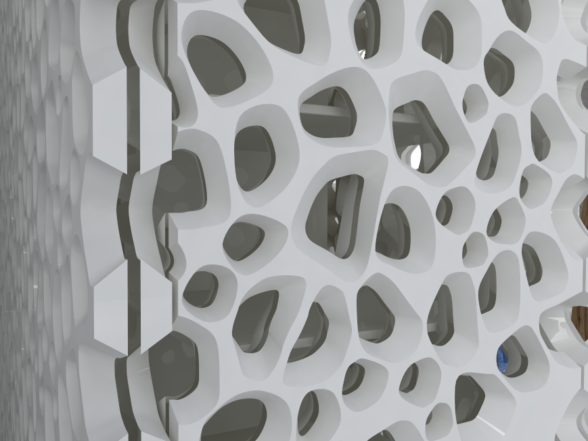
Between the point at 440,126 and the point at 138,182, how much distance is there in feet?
2.12

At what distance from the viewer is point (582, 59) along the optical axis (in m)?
1.42

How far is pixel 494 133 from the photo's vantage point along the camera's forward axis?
1434 mm

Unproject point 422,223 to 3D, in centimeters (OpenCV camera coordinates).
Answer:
(26, 1, 122)

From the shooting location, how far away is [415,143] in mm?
1779

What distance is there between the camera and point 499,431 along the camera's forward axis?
52.0 inches

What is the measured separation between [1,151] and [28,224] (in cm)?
169

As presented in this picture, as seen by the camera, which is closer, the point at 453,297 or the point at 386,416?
the point at 386,416

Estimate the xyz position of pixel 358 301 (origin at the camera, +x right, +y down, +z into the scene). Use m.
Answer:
(0.19, 0.23, 1.74)

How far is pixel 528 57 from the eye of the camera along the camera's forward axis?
1.36 metres

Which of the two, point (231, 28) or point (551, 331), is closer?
point (231, 28)

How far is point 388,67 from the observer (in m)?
1.14

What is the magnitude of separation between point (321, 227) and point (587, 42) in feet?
3.43

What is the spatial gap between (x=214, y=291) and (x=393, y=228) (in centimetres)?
113

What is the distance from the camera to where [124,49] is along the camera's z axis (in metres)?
1.10

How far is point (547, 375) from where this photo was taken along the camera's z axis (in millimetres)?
1383

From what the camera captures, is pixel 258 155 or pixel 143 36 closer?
pixel 143 36

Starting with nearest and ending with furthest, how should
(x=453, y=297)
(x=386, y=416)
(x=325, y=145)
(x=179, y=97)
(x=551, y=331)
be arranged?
(x=179, y=97) → (x=325, y=145) → (x=386, y=416) → (x=453, y=297) → (x=551, y=331)

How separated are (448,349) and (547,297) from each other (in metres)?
0.29

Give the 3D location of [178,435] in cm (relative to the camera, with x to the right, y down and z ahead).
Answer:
(-18, 35, 96)

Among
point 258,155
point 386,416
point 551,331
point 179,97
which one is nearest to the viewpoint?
point 179,97

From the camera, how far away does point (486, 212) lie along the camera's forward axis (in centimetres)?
128

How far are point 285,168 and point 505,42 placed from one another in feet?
2.05
